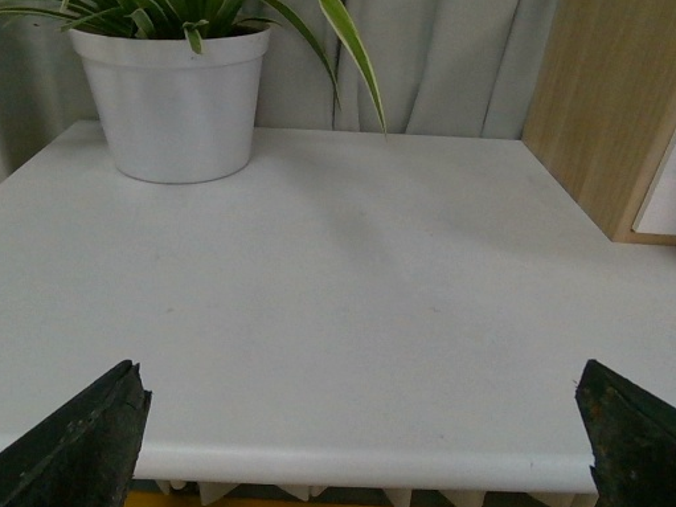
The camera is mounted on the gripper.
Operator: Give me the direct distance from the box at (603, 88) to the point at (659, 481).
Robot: It's about 495 mm.
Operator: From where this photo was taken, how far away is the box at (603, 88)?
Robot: It's 498 mm away.
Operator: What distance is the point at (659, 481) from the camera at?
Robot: That's 79 mm.
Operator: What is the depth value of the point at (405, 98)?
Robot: I'd estimate 652 mm.
